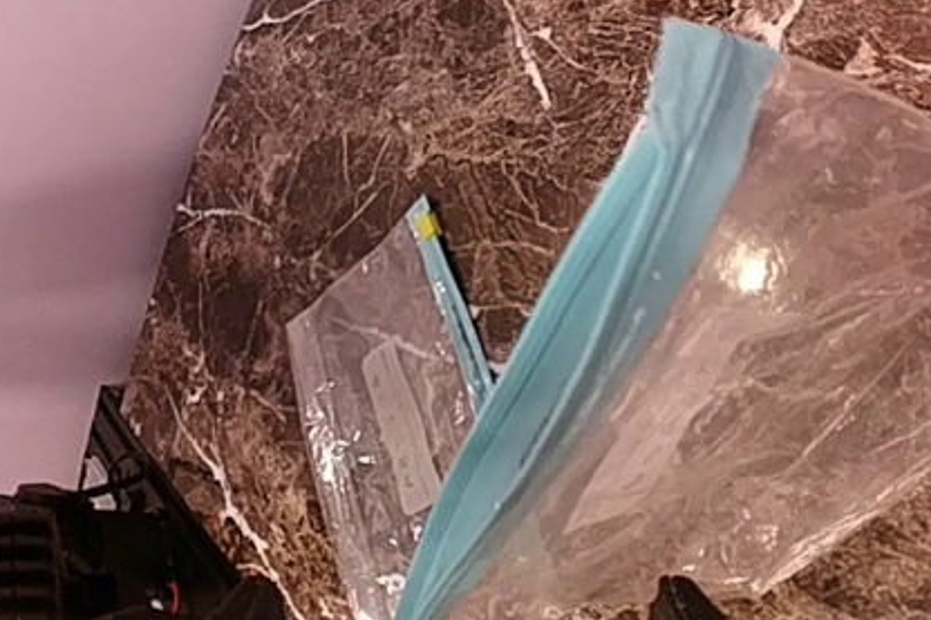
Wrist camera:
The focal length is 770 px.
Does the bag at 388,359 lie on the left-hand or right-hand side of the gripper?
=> Left, as far as I can tell.
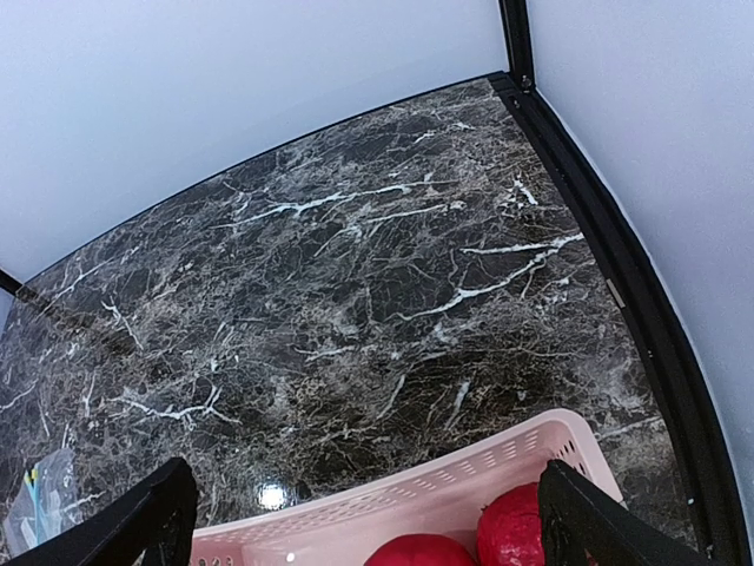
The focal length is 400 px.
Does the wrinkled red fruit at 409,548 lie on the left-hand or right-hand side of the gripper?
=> Right, as far as I can tell.
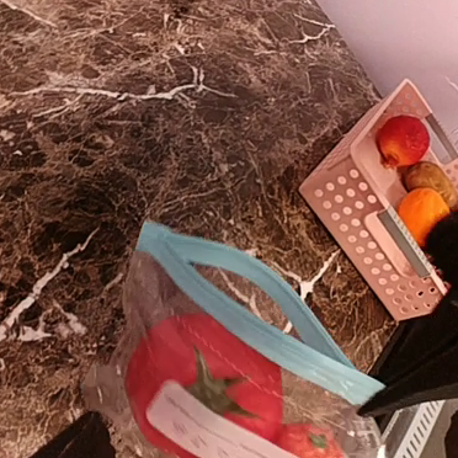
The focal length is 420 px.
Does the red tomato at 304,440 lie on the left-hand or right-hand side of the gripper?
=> Right, as far as I can tell.
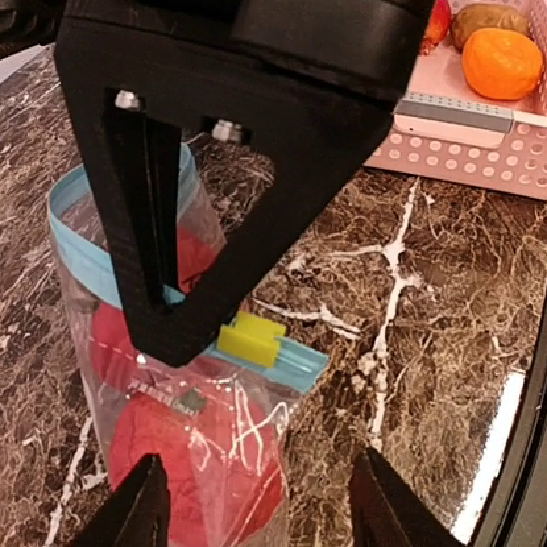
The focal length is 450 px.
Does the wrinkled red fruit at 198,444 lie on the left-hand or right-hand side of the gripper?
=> Left, as far as I can tell.
